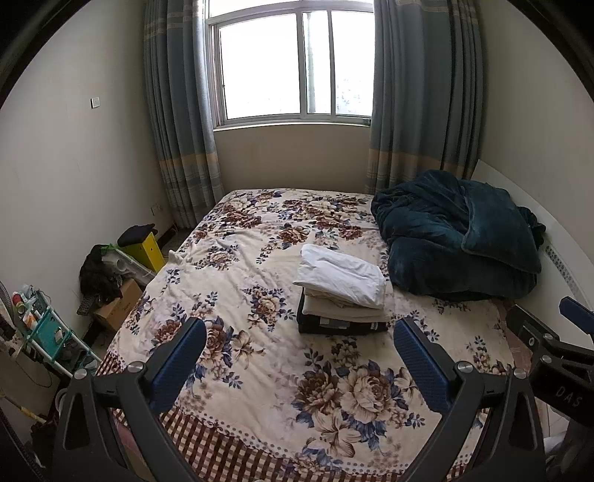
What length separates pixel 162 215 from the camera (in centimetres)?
180.3

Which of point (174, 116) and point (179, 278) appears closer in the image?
point (179, 278)

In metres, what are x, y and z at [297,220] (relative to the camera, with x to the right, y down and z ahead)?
(-0.031, -0.162, 1.272)

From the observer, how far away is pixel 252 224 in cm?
124.8

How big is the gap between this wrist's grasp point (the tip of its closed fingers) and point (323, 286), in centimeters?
52.7

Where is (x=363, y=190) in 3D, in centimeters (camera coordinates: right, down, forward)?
(48.2, -47.1, 173.7)

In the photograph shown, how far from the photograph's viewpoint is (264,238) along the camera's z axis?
1.142 m

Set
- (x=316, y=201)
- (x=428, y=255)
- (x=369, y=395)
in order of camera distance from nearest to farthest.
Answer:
(x=369, y=395)
(x=428, y=255)
(x=316, y=201)

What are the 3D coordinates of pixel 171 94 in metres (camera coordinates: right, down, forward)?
(-1.010, -1.183, 1.223)

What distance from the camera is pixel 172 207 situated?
188.5 centimetres

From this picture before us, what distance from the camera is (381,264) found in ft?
3.215

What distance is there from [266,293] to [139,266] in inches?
40.92

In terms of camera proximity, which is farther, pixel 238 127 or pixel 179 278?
pixel 238 127

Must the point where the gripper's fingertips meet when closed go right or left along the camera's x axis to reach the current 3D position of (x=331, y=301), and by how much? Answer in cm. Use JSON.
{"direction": "right", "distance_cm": 8.9}

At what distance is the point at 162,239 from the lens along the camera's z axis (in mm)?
1817

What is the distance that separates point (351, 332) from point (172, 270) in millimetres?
857

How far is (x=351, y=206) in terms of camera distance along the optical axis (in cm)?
138.0

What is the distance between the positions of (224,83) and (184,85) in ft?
1.157

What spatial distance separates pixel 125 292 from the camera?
1.121 meters

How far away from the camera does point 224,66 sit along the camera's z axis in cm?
134.5

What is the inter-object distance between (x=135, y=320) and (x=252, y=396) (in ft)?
1.971

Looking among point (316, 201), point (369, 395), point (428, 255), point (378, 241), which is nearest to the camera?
point (369, 395)

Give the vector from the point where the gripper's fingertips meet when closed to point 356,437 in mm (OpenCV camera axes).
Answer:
(144, 474, 315)

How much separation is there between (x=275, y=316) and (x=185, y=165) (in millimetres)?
1521

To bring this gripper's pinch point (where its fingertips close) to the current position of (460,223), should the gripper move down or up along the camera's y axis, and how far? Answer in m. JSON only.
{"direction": "up", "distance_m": 0.145}

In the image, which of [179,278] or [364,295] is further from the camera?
[179,278]

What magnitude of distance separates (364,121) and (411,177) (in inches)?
21.65
